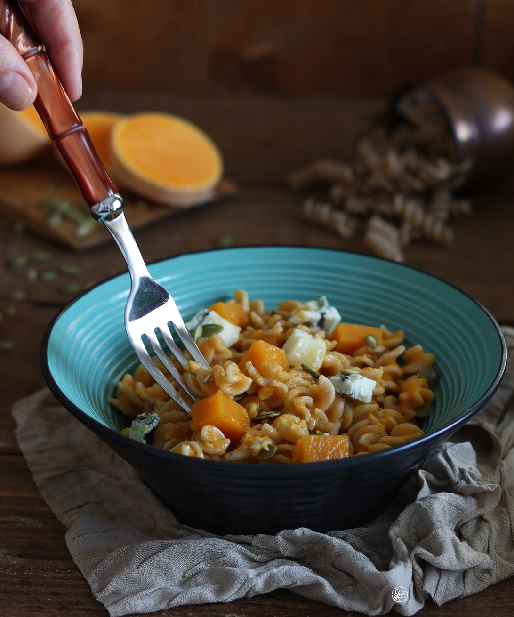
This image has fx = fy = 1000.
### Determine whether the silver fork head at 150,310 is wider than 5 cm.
no

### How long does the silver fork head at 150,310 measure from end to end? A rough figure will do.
10 cm

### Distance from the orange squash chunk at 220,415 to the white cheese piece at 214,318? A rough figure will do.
7 cm

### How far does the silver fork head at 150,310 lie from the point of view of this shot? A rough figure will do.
43 cm

